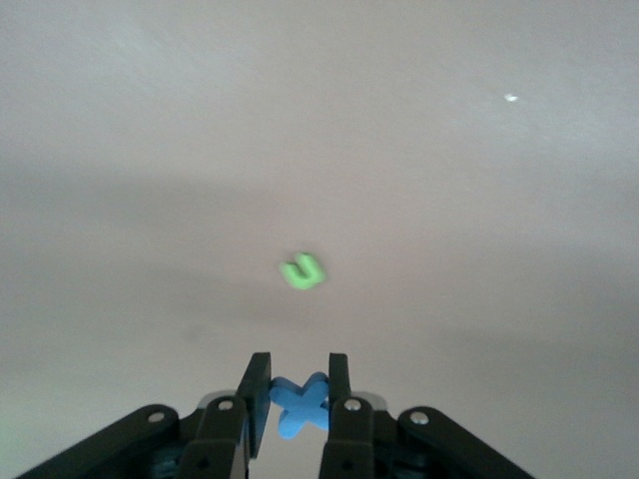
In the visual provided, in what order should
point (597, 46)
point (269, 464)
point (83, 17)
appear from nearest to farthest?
point (597, 46) → point (83, 17) → point (269, 464)

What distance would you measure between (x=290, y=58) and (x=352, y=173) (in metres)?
0.090

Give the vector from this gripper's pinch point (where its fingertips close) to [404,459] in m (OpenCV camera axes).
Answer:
(0.033, -0.003, -0.059)

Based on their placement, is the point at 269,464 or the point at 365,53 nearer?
the point at 365,53

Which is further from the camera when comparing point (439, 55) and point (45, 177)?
point (45, 177)

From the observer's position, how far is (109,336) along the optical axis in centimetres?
32.8

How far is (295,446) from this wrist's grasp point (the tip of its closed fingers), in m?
0.207

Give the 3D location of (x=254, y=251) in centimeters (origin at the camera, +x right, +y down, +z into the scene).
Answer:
(-5.3, 0.6, 30.1)

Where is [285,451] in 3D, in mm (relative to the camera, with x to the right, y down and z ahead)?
(-33, 183, 339)

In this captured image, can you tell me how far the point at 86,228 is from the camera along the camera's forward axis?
0.307 metres

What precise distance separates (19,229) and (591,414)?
485 mm

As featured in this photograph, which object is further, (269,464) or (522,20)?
(269,464)

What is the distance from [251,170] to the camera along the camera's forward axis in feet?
0.941

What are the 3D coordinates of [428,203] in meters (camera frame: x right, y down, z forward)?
(0.077, -0.030, 0.281)

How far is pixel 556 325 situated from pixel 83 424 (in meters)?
0.414

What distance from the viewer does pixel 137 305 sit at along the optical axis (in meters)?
0.319

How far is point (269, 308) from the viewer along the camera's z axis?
1.018 feet

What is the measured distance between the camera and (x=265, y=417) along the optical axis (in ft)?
0.479

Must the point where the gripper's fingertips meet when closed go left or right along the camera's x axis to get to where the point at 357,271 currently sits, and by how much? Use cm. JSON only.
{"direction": "right", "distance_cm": 3.7}

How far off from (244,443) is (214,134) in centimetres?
23.0

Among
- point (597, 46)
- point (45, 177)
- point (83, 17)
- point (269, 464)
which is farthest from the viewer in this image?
point (269, 464)

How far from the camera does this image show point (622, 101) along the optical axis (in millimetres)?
256

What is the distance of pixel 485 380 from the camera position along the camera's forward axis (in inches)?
12.11

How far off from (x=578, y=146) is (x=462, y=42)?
0.351 ft

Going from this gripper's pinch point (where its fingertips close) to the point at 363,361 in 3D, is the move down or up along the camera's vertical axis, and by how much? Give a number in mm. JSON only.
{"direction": "down", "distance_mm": 33}

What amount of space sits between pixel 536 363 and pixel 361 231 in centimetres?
17.3

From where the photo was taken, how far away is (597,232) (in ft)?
0.903
